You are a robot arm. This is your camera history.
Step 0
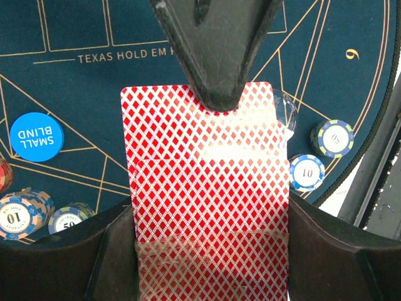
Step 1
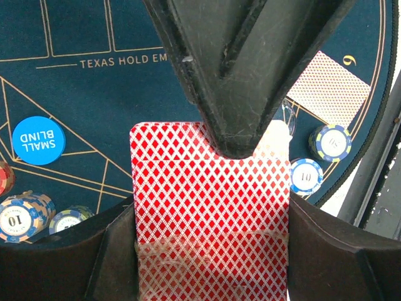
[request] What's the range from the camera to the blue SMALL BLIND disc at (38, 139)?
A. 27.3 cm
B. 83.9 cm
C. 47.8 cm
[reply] A
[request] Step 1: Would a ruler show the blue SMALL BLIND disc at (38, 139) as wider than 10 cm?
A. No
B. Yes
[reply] A
